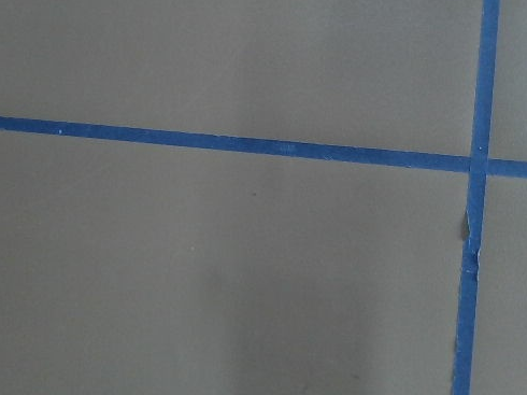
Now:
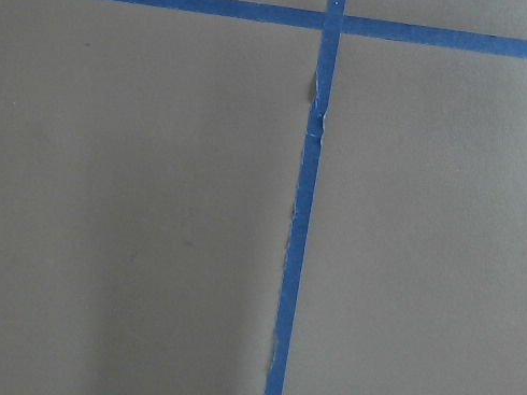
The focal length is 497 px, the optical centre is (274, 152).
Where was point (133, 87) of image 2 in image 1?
[297, 231]
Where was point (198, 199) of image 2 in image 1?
[362, 335]
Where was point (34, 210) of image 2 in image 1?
[212, 346]
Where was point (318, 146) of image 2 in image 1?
[475, 282]
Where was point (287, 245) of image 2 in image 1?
[452, 379]
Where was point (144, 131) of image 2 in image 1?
[308, 272]
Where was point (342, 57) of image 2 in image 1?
[490, 197]
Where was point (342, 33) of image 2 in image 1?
[488, 175]
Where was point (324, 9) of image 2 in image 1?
[469, 154]
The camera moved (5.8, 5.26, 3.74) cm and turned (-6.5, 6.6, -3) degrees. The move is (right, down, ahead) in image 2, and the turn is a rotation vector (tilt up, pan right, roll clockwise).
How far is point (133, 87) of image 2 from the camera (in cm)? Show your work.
In image 1: (297, 231)
Lens distortion: small
With the camera's turn undone = (297, 231) rotated by (6.5, -6.6, 3) degrees = (237, 174)
Shift in x = 237 − 133 = 104 px
Pixels from centre = 237 − 274 = -37 px
Depth = (focal length × move right − pixels from centre × move ahead) / shift = (497 × 5.8 − (-37) × 3.74) / 104 = (2882.6 − (-138.38)) / 104 = 3020.98 / 104 = 29.0 cm
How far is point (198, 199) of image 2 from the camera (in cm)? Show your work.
In image 1: (362, 335)
Lens distortion: small
With the camera's turn undone = (362, 335) rotated by (6.5, -6.6, 3) degrees = (294, 274)
Shift in x = 294 − 198 = 96 px
Pixels from centre = 294 − 274 = 20 px
Depth = (focal length × move right − pixels from centre × move ahead) / shift = (497 × 5.8 − 20 × 3.74) / 96 = (2882.6 − 74.8) / 96 = 2807.8 / 96 = 29.2 cm
